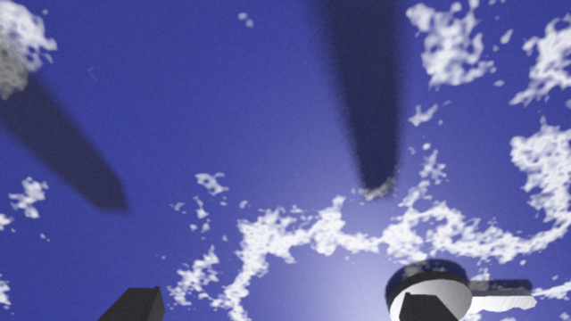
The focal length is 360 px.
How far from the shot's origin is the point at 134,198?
10.0 centimetres

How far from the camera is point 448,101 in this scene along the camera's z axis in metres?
0.087

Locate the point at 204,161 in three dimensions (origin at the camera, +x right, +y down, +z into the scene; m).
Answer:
(-0.021, 0.000, 0.094)

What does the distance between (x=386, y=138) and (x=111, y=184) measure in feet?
0.241

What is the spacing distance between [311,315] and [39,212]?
9.2 centimetres

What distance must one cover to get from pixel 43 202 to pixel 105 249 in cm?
2.2

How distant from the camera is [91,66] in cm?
8.1

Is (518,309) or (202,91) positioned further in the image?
(518,309)

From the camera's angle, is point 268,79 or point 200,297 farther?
point 200,297

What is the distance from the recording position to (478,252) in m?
0.114

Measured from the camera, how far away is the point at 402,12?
0.251ft

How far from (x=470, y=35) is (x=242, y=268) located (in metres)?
0.090

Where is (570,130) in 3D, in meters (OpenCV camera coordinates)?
(0.073, -0.008, 0.093)

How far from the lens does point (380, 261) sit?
0.115 meters

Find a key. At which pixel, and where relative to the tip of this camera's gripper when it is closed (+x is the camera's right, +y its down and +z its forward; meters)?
(457, 294), offset (0.057, 0.005, 0.019)

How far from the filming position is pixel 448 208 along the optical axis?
0.105 meters

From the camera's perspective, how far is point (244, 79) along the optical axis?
0.083 m

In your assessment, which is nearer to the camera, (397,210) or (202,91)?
(202,91)
